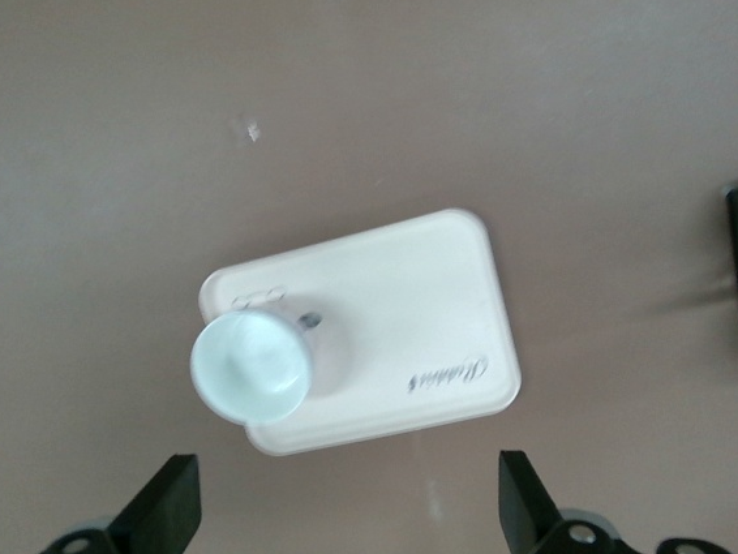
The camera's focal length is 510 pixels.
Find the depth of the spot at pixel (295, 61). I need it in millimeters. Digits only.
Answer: 479
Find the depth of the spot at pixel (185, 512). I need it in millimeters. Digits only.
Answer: 142
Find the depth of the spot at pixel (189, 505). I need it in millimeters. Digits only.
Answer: 146
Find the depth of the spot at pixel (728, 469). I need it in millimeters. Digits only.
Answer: 524
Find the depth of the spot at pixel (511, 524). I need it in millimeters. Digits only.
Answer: 133
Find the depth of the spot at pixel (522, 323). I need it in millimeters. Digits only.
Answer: 514
